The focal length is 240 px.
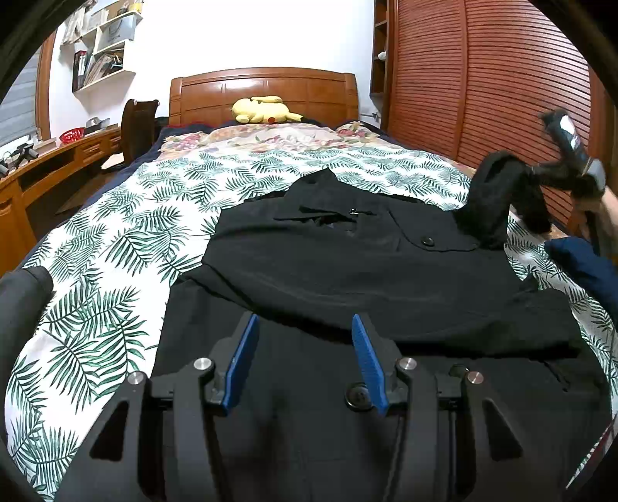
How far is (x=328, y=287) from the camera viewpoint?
25.1 centimetres

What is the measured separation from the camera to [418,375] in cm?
6.6

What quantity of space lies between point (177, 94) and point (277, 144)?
41.69 inches

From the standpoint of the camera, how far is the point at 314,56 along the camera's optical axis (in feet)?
4.573

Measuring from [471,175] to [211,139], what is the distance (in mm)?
1291

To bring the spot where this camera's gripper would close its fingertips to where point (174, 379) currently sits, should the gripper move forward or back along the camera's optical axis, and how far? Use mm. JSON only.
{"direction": "back", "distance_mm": 64}

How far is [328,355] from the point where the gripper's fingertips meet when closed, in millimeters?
70

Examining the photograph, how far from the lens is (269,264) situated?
0.873ft

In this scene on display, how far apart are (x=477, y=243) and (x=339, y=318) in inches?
11.60

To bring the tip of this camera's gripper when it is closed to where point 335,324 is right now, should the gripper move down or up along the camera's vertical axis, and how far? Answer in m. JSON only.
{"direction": "down", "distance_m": 0.021}

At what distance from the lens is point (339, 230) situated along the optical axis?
0.360 metres

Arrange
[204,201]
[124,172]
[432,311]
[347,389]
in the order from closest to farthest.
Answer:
[347,389]
[432,311]
[204,201]
[124,172]

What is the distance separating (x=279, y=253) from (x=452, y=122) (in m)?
1.172

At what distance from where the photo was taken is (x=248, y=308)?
21.7cm

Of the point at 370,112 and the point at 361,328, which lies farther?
the point at 370,112

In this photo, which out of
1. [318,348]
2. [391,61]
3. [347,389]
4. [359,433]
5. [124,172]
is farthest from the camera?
[391,61]

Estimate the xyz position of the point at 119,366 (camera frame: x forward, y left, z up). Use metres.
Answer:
(0.155, 0.179, -0.104)

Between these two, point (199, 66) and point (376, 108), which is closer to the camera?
point (199, 66)

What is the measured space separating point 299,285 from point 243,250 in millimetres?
83

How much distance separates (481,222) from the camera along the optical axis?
1.030 feet

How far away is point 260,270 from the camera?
0.255m

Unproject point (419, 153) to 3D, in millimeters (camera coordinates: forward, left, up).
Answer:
(767, -423, 389)

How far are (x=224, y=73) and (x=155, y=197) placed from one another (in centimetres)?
150.8

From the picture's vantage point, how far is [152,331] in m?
0.188

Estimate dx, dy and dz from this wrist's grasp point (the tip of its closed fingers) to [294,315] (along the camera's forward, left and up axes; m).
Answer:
(0.072, 0.010, -0.016)

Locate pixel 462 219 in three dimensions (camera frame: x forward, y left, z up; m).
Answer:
(0.359, -0.280, 0.067)

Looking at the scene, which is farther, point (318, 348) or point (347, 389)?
point (318, 348)
